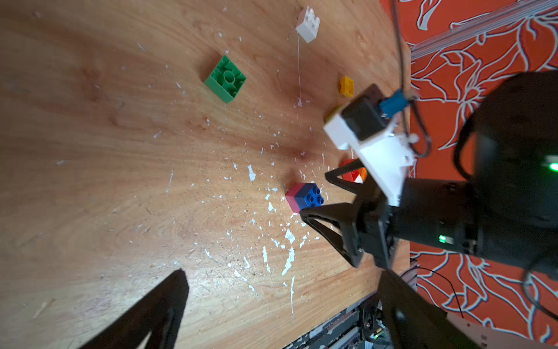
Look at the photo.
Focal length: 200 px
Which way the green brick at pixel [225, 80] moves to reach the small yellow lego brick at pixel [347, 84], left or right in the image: right.
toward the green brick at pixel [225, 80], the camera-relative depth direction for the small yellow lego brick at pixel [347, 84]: closer
